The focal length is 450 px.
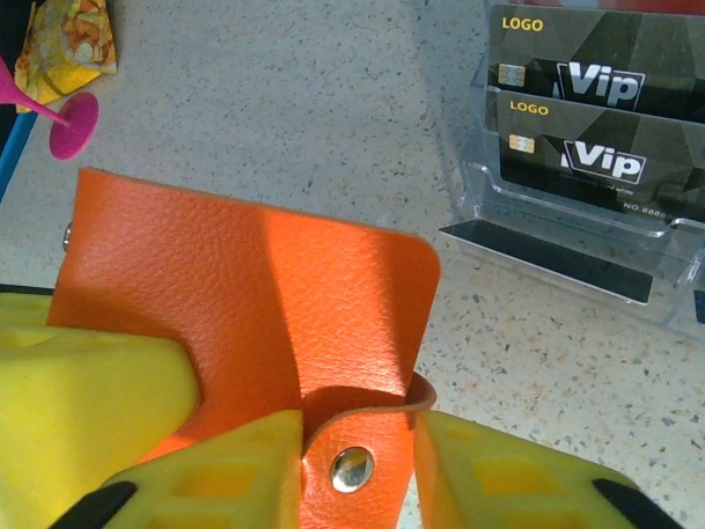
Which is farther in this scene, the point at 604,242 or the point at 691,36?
the point at 604,242

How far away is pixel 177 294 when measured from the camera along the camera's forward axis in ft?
0.280

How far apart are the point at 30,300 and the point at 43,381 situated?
0.048m

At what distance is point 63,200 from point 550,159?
1.451 feet

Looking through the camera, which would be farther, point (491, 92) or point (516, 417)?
point (516, 417)

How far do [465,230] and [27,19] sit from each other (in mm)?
611

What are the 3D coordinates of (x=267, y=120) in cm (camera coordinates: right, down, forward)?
(-6.3, -10.7, 33.8)

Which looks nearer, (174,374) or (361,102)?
(174,374)

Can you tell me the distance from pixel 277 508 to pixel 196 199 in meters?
0.052

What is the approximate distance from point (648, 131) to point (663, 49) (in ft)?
0.085

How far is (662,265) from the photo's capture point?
7.80 inches

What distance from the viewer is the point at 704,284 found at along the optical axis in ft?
0.610

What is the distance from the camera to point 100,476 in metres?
0.077

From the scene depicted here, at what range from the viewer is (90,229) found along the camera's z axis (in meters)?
0.084

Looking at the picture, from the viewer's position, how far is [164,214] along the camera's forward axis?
0.082m

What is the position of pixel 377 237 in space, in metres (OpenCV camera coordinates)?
(0.005, -0.005, 0.081)

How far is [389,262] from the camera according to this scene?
0.269 feet

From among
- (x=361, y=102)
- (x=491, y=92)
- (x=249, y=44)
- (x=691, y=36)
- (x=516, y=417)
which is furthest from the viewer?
(x=249, y=44)

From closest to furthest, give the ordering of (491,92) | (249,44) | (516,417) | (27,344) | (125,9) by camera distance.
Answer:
1. (27,344)
2. (491,92)
3. (516,417)
4. (249,44)
5. (125,9)

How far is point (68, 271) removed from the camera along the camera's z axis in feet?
0.282

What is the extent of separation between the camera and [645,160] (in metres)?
0.166

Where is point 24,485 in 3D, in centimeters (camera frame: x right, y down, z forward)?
(-5.1, 3.4, 7.0)
